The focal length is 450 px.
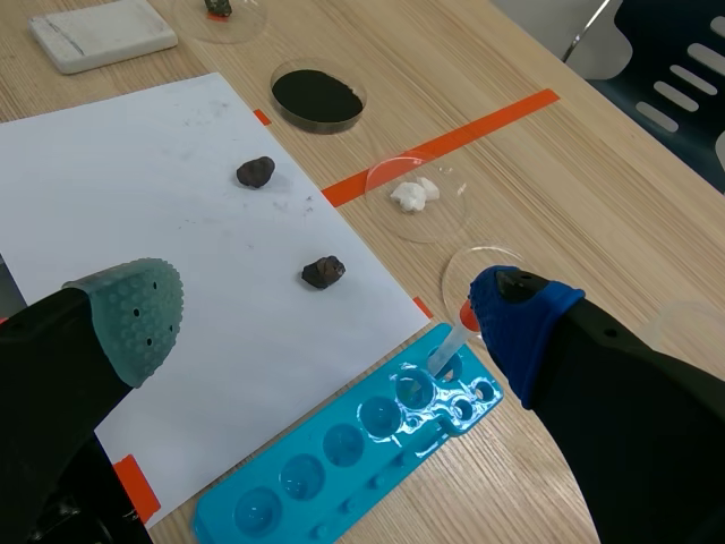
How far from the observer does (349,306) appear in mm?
318

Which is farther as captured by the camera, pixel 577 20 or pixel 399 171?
pixel 577 20

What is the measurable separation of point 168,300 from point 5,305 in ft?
0.766

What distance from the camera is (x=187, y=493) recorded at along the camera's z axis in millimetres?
239

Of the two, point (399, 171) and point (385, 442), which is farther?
point (399, 171)

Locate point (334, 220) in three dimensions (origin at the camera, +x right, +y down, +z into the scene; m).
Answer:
(-0.028, -0.039, 0.352)

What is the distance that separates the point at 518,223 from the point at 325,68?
0.794ft

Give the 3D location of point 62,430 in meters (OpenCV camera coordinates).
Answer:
(-0.058, 0.030, 0.083)

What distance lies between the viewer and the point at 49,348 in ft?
0.256

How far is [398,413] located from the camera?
22.6 cm

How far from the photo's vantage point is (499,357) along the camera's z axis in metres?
0.114

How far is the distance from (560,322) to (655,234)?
1.366 ft

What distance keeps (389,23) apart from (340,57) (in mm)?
97

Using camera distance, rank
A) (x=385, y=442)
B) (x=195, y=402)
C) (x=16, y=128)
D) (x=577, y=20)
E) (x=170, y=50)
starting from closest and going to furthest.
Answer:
(x=385, y=442), (x=195, y=402), (x=16, y=128), (x=170, y=50), (x=577, y=20)

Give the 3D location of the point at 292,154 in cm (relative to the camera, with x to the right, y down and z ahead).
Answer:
(-6.5, -9.7, 37.6)

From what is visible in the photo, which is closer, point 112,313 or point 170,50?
point 112,313

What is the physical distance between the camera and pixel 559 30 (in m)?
1.079

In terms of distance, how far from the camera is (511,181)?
42.0cm

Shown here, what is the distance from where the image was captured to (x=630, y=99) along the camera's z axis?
999 mm

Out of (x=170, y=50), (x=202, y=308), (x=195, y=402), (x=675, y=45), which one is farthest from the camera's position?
(x=675, y=45)

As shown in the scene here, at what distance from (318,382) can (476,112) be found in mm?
326

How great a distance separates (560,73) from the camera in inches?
21.04

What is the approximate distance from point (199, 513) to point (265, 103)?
0.326 metres
